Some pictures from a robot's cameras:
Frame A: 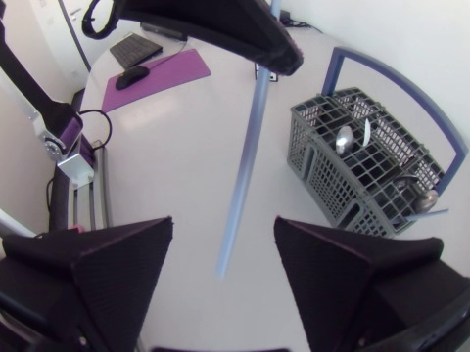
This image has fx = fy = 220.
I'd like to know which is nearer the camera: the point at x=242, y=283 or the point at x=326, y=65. point at x=242, y=283
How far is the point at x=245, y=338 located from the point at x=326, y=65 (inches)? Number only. 28.0
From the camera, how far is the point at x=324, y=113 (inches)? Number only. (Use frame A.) 11.1
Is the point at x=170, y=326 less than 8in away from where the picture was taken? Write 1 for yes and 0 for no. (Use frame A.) 0
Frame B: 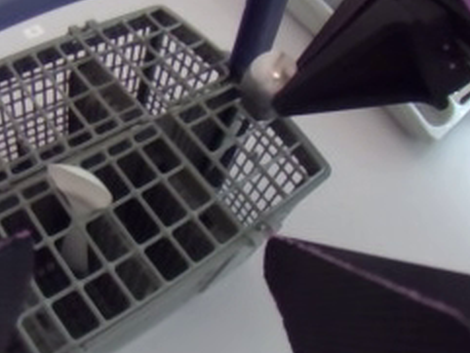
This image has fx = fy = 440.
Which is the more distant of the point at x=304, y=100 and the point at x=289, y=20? point at x=289, y=20
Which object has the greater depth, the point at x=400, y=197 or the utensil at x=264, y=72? point at x=400, y=197
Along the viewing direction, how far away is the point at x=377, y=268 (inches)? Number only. 3.0
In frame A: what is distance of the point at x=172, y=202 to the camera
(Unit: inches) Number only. 14.4
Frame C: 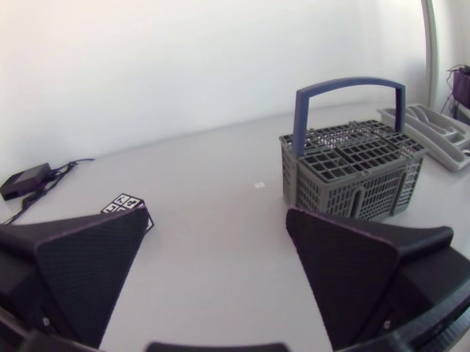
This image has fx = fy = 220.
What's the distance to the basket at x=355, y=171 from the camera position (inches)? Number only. 9.6
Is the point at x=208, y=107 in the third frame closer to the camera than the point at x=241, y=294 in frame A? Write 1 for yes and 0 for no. 0
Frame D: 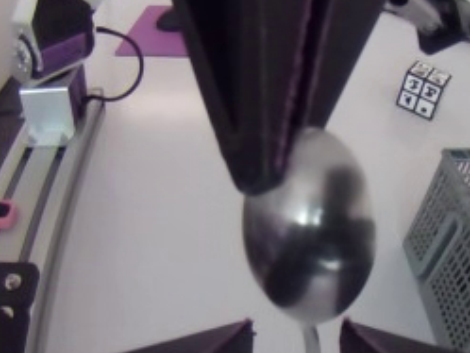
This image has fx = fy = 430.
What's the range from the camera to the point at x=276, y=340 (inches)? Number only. 12.7
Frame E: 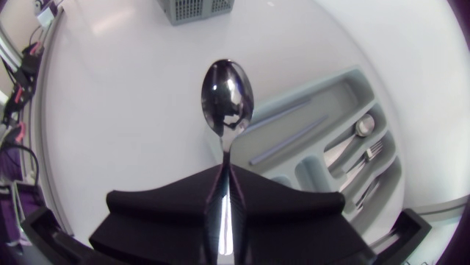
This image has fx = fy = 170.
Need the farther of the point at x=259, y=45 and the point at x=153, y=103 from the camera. point at x=259, y=45
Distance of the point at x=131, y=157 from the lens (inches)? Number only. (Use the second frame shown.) 7.7
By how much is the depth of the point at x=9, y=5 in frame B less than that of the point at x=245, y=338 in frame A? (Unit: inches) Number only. 5.6
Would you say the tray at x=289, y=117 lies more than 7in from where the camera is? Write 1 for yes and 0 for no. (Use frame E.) 1
